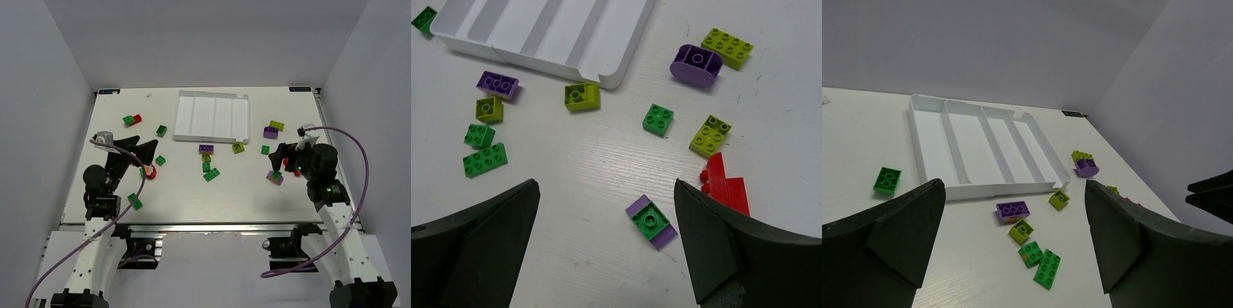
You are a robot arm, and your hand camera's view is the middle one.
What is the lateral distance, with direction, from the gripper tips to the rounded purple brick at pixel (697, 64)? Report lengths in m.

It comes to 0.109 meters right.

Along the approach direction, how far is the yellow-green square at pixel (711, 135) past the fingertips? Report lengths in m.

Looks like 0.142 meters.

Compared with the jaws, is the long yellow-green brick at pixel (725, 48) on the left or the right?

That's right.

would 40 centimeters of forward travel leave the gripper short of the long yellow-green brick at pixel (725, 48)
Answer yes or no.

No

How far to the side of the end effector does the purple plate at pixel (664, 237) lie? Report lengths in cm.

That's 6.2 centimeters right.

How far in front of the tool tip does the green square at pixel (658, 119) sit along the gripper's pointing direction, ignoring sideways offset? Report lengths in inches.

About 6.6 inches, forward only.

